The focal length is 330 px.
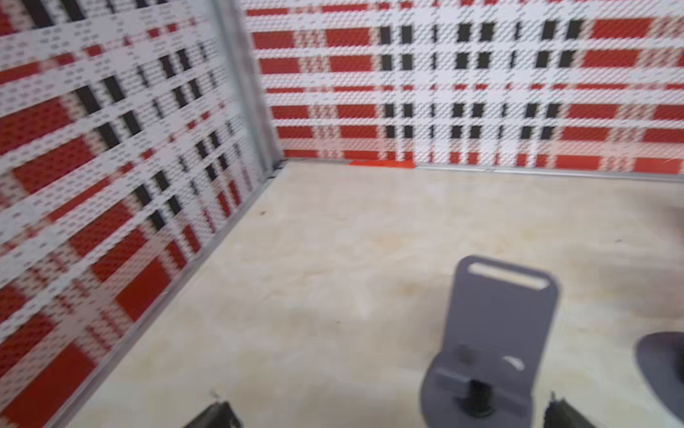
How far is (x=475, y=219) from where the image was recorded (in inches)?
15.61

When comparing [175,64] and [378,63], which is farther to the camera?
[378,63]

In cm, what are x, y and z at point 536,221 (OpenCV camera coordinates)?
(24.2, 0.9, 37.7)

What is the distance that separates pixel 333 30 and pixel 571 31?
32.4 cm

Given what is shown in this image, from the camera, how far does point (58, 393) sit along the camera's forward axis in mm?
343

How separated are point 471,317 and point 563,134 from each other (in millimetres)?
434

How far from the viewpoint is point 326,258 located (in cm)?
38.3

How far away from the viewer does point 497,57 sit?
1.474ft

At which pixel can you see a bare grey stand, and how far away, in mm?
[484, 360], 182 mm

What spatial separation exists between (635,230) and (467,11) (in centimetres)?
33.3

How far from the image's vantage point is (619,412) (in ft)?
0.675

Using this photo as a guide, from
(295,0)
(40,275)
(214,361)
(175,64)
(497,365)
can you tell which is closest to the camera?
(497,365)

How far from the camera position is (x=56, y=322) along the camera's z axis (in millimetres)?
340

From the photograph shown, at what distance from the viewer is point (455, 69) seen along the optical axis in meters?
0.475

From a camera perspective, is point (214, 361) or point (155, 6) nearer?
point (214, 361)

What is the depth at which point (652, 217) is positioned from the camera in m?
0.348

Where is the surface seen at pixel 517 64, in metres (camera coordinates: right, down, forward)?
(0.250, -0.198, 0.447)

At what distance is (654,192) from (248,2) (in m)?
0.612
